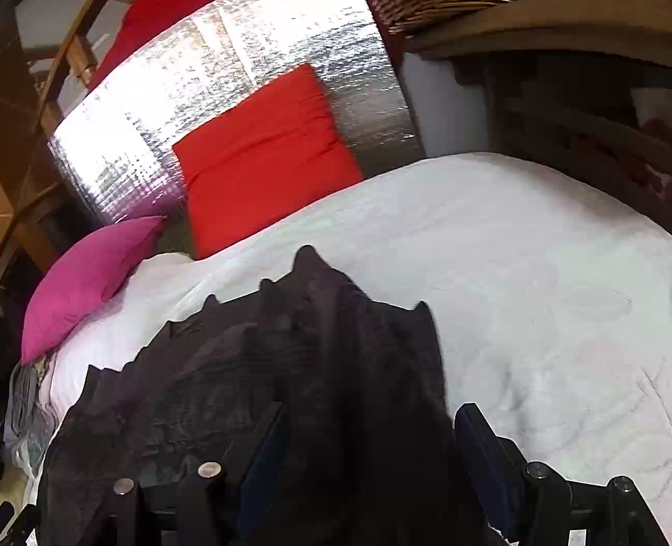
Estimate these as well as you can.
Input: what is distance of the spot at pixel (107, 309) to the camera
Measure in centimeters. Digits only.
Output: 50.4
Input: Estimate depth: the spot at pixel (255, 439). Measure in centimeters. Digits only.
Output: 8.4
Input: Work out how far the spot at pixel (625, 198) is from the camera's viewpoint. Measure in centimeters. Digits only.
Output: 41.0
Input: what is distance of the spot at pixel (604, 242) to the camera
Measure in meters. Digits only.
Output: 0.231
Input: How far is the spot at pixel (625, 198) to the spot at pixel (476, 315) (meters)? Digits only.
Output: 0.513
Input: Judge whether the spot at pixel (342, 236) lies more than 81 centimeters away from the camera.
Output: Nope
